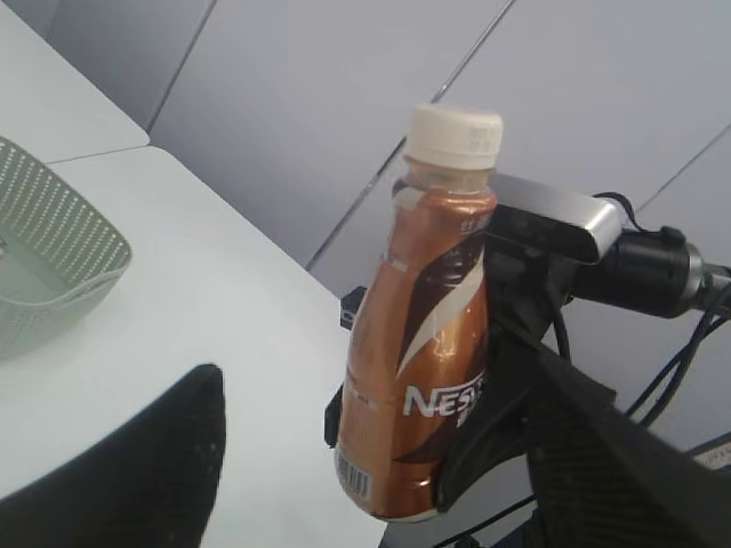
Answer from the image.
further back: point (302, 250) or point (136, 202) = point (302, 250)
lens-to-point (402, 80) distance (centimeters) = 99
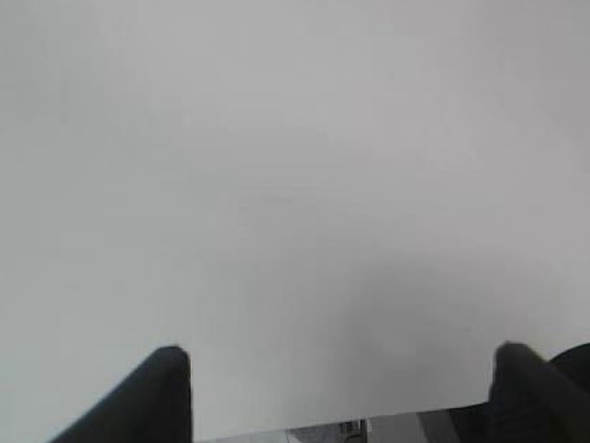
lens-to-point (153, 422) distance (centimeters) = 10
